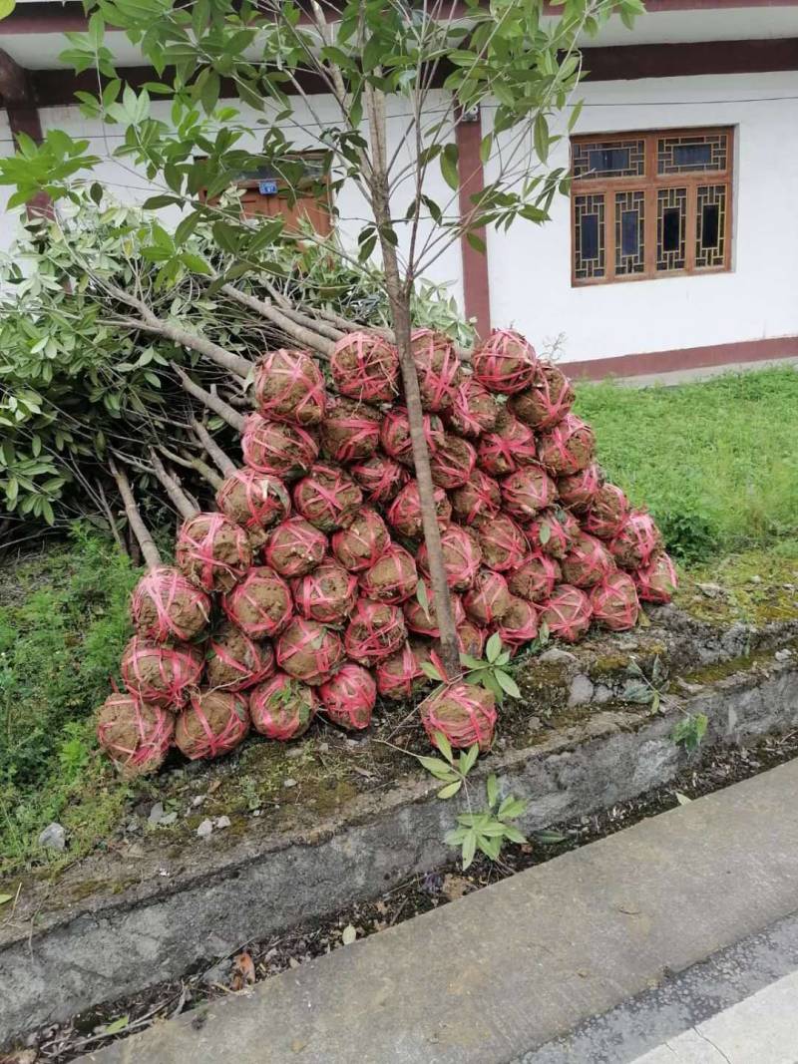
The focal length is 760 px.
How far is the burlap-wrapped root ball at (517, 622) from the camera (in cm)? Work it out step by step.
Opposite edges: (532, 603), (510, 647)
Real span ≈ 17.9 cm
Apparent span = √((532 − 510)² + (647 − 603)²) = 49 px
Depth = focal length × real span ÷ apparent span = 760 × 17.9 ÷ 49 = 277.6 cm
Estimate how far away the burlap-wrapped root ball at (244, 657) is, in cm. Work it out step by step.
Opposite edges: (229, 622), (229, 691)
Real span ≈ 21.2 cm
Apparent span = 691 − 622 = 69 px
Depth = focal length × real span ÷ apparent span = 760 × 21.2 ÷ 69 = 233.5 cm
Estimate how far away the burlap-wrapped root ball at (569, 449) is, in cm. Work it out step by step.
Opposite edges: (569, 413), (569, 476)
Real span ≈ 23.4 cm
Apparent span = 476 − 413 = 63 px
Depth = focal length × real span ÷ apparent span = 760 × 23.4 ÷ 63 = 282.3 cm
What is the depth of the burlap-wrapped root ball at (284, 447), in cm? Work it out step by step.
Opposite edges: (241, 436), (317, 461)
Real span ≈ 24.9 cm
Apparent span = √((317 − 241)² + (461 − 436)²) = 80 px
Depth = focal length × real span ÷ apparent span = 760 × 24.9 ÷ 80 = 236.6 cm
